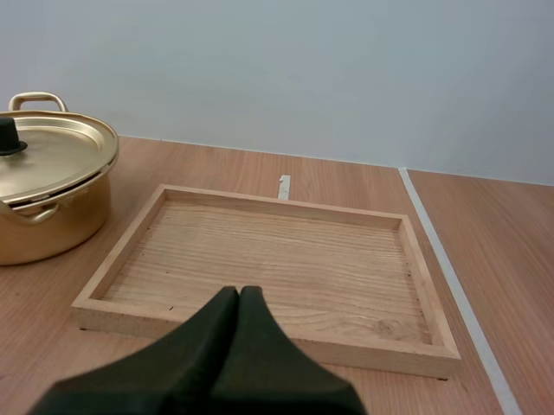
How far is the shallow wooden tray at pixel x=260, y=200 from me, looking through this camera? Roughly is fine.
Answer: About 35 cm
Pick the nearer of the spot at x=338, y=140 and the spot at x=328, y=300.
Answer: The spot at x=328, y=300
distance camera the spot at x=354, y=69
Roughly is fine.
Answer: About 41 cm
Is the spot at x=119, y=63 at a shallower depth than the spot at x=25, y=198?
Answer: No
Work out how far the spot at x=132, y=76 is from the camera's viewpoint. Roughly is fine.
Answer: About 44 cm
